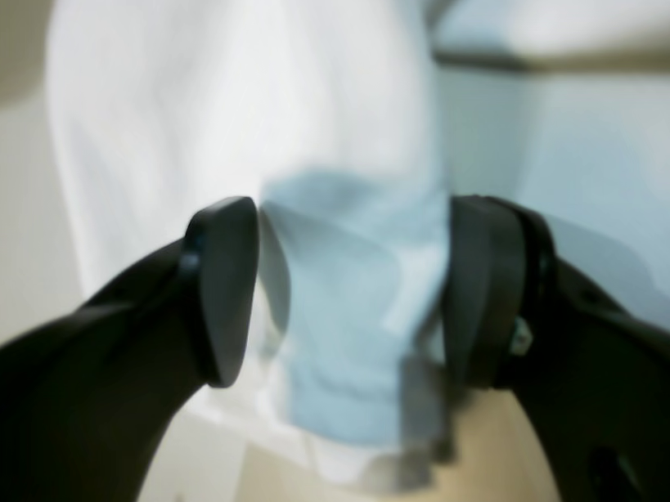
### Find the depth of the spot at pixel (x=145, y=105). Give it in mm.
171 millimeters

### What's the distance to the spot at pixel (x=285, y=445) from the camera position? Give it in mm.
127 millimeters

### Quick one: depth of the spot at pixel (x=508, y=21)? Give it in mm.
114 millimeters

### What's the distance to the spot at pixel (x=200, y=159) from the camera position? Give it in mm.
155 millimeters

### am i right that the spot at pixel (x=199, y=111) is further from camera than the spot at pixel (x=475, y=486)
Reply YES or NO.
YES

